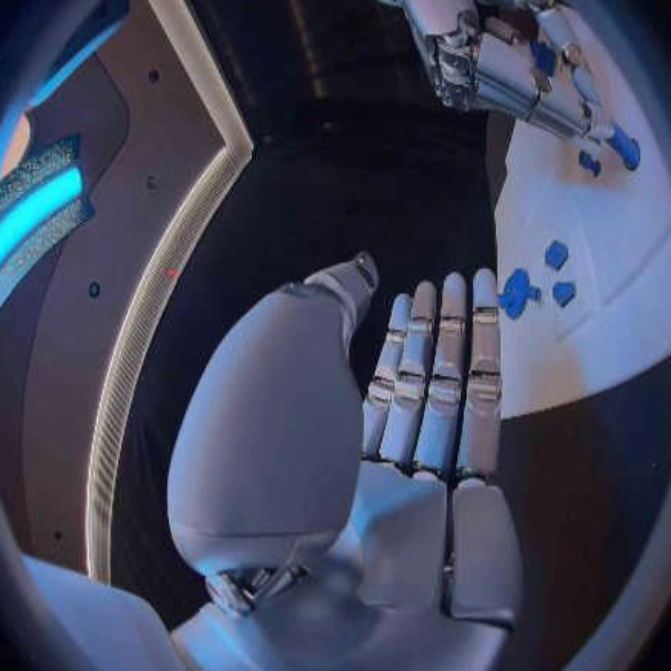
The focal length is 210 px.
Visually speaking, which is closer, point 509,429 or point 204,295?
point 509,429

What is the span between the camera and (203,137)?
113.0 cm

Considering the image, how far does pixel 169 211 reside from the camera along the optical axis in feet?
3.48

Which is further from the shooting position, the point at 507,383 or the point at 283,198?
the point at 283,198

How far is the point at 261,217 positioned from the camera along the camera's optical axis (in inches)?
41.78

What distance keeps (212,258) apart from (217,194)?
1.740 feet

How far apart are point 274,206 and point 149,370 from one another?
1139mm

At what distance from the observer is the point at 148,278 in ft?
3.33

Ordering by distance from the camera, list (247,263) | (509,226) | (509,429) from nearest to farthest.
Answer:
1. (509,429)
2. (509,226)
3. (247,263)

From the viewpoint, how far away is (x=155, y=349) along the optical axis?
41.55 inches

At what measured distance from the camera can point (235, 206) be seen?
3.967ft

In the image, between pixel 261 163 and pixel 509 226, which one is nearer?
pixel 509 226

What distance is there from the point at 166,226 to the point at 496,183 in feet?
5.53

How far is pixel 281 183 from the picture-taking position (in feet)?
3.62

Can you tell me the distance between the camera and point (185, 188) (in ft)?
3.65

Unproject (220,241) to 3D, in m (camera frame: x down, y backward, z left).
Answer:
(-0.466, -1.131, 0.711)

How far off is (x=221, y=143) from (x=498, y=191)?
1827 mm

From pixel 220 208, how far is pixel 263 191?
0.41 metres

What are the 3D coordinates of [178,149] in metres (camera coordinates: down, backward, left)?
(-1.066, -1.015, 1.112)

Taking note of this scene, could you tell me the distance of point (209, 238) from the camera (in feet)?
3.91

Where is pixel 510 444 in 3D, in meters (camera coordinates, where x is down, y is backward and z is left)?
(0.101, -0.179, -0.204)

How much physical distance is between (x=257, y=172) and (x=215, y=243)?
1.723ft

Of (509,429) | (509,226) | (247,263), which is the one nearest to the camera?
(509,429)
